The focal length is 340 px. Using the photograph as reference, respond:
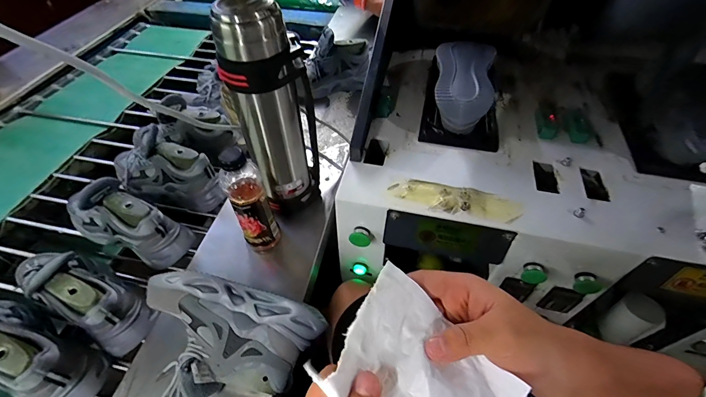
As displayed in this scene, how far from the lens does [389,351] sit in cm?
22.9

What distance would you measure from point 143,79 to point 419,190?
1093 millimetres

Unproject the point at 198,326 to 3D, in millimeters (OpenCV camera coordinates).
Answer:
(-230, 190, 506)

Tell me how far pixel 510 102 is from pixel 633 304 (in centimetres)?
50.8

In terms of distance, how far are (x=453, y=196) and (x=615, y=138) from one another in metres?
0.396

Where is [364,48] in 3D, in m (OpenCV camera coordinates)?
(0.032, -0.425, 0.960)

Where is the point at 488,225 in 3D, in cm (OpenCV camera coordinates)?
(21.5, 4.2, 53.9)

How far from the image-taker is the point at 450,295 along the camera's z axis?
26.2cm

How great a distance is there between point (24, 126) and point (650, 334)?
5.560ft

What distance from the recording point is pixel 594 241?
52.0 centimetres

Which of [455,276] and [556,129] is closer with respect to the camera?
[455,276]

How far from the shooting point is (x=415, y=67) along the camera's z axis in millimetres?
842

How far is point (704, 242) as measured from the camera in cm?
52.6

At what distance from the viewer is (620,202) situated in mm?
573

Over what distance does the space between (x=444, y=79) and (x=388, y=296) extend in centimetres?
50.8

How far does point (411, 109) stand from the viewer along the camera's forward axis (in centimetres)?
72.1

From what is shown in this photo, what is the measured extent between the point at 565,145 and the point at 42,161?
1254 mm

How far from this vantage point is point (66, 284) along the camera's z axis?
0.524 meters

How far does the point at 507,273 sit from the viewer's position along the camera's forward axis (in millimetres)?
621

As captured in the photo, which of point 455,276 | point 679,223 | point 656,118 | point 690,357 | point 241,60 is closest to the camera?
point 455,276

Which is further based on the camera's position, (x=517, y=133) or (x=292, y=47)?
(x=517, y=133)

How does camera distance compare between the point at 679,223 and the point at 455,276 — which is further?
the point at 679,223

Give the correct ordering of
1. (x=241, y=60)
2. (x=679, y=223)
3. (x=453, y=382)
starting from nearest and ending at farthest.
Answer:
(x=453, y=382)
(x=241, y=60)
(x=679, y=223)
